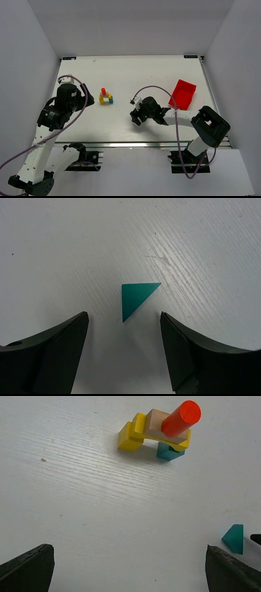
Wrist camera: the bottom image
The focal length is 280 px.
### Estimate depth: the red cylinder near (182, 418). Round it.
28 centimeters

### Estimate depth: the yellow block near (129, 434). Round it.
36 centimeters

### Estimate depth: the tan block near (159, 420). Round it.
33 centimeters

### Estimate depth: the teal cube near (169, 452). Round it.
39 centimeters

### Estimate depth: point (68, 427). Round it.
40 centimeters

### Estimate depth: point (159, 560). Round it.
42 centimeters

